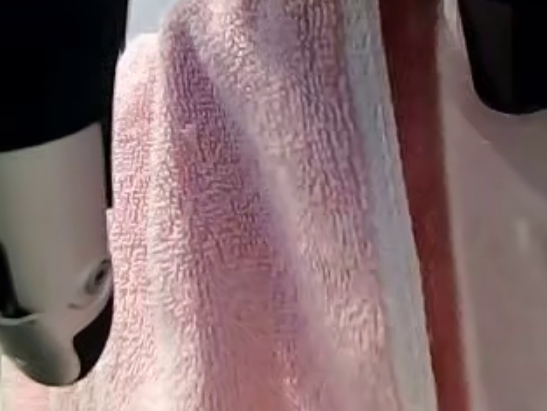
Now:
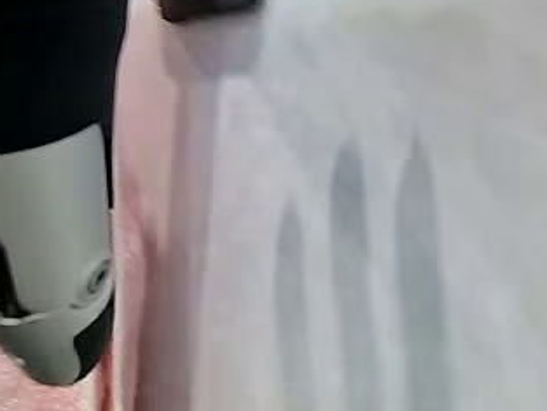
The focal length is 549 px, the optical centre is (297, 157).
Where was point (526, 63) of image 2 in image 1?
out of view
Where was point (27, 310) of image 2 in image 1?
on the gripper
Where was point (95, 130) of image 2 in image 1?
on the gripper
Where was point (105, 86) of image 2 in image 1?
on the gripper
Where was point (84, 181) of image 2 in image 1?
on the gripper
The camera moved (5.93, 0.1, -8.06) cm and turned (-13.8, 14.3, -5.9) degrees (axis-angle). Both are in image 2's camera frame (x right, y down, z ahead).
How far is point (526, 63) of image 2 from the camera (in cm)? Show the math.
Match in image 1: out of view, so can't triangulate
Depth: about 22.1 cm
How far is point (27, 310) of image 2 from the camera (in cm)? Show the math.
Match in image 1: it moves with the camera, so can't triangulate
Depth: about 7.2 cm
